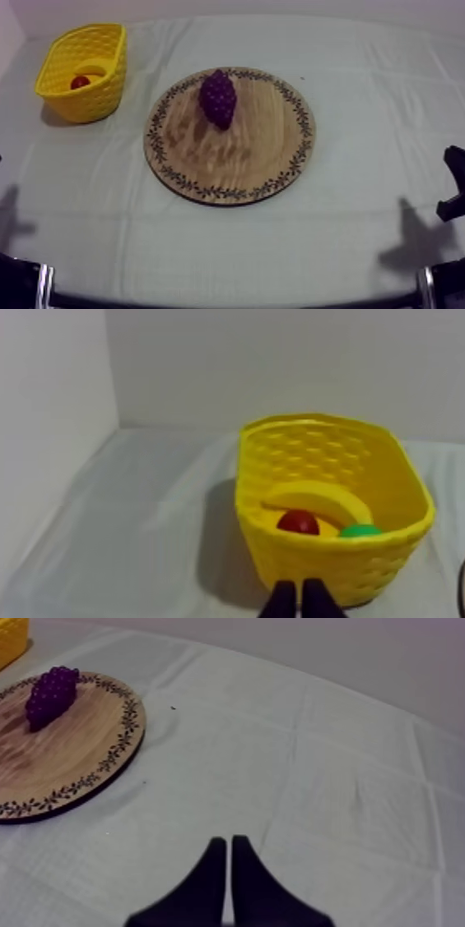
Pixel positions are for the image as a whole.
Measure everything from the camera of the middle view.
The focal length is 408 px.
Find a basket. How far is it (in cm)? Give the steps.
Location: (326, 563)
Endpoints: (235, 503), (433, 517)
Size in the image = sqrt((433 - 235)**2 + (517 - 503)**2) = 198 px
Physical size ~ 18.4 cm
Distance = focal length * physical size / size in the image = 408 * 18.4 / 198 = 37.9 cm
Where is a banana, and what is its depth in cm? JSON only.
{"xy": [317, 497], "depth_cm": 51.5}
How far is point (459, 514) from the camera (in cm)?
53.4
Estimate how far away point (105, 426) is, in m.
0.67
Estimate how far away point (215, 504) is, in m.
0.54
